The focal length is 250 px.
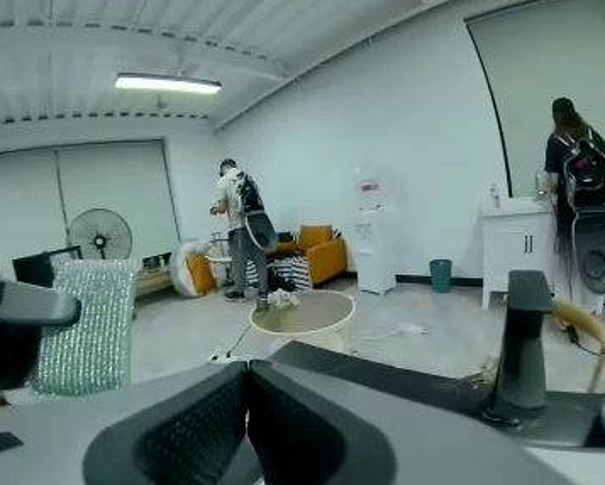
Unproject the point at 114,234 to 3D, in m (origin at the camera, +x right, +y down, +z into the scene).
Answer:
(-2.152, -0.080, 2.437)

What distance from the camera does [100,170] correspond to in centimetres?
294.4

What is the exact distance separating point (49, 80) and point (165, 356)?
3.08 meters

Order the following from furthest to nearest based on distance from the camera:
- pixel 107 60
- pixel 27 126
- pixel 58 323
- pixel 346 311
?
pixel 27 126 → pixel 107 60 → pixel 346 311 → pixel 58 323

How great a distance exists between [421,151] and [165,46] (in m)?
2.71

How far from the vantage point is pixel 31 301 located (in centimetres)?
12.4

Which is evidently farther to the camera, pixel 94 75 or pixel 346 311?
pixel 94 75

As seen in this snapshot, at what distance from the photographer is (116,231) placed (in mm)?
2440

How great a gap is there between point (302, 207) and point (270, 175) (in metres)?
0.77

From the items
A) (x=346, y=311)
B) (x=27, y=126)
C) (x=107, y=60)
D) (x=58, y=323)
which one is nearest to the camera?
(x=58, y=323)

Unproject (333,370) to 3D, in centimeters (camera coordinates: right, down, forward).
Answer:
(5.8, 22.3, 42.8)

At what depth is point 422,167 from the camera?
2487 mm

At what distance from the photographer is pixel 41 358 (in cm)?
12.5

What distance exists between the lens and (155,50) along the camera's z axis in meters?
1.74

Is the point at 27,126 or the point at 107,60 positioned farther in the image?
the point at 27,126

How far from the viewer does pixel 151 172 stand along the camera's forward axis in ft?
11.60

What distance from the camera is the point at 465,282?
2410mm

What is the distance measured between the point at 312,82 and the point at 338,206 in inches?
64.67

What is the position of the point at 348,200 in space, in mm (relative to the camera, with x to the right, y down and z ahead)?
(560, -498, 3102)

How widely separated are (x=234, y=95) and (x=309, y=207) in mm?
2105

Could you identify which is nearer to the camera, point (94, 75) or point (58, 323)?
point (58, 323)

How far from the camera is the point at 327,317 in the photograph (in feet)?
4.78

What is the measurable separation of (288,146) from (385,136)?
1.39 metres
